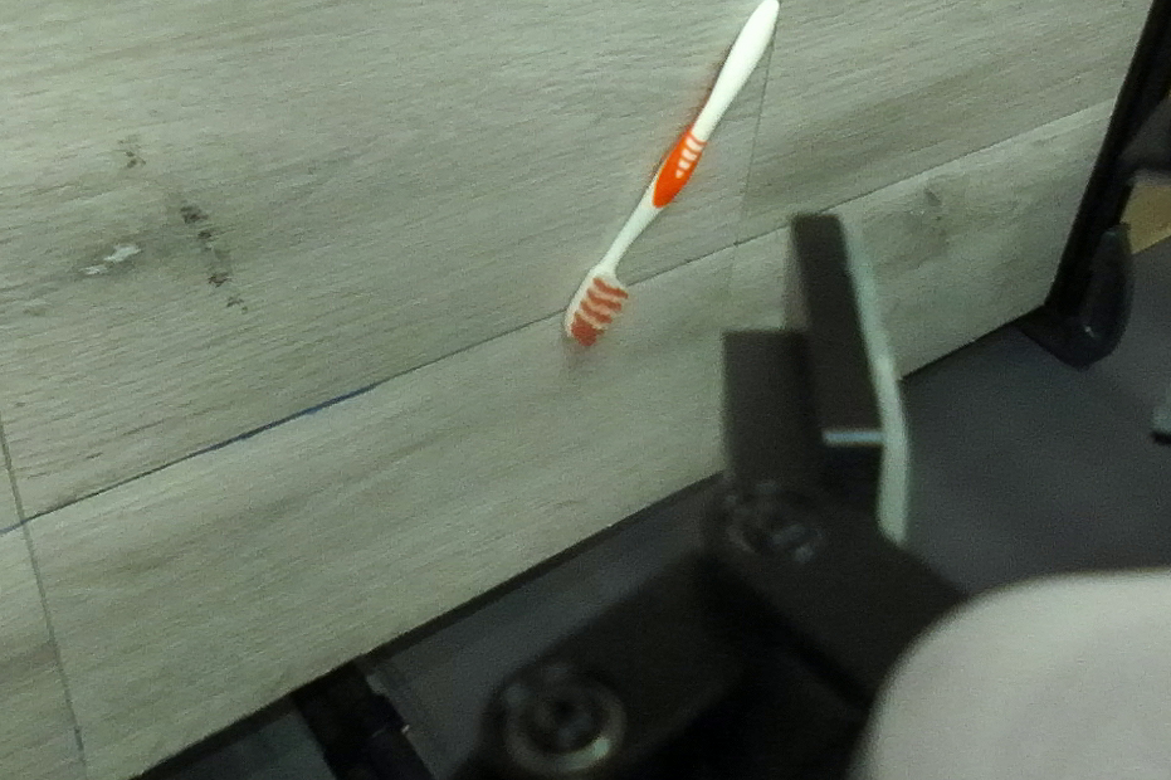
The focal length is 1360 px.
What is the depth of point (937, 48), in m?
0.629
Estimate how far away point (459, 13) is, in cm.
44.0
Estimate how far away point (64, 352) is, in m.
0.414
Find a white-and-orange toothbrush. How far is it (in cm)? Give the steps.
Position in the image: (603, 296)
Edge pixels: (573, 340), (777, 16)
Size in pixels = sqrt((777 - 573)**2 + (340 - 16)**2) = 383 px
Actual size ~ 15.7 cm
Depth = focal length * actual size / size in pixels = 1360 * 15.7 / 383 = 55.7 cm
